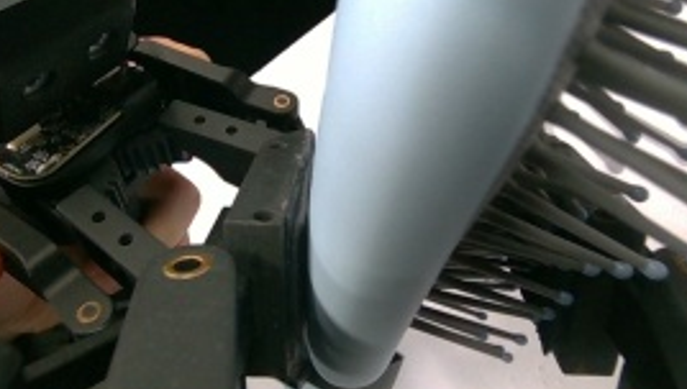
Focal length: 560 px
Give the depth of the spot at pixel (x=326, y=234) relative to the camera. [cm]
7.2 cm

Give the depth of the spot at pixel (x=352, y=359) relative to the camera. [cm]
9.0 cm

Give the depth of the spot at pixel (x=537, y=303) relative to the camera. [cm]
8.8 cm

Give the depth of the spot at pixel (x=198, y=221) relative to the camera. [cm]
36.0 cm

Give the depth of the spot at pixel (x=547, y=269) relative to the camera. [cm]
8.4 cm

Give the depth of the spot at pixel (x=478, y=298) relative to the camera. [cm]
9.4 cm

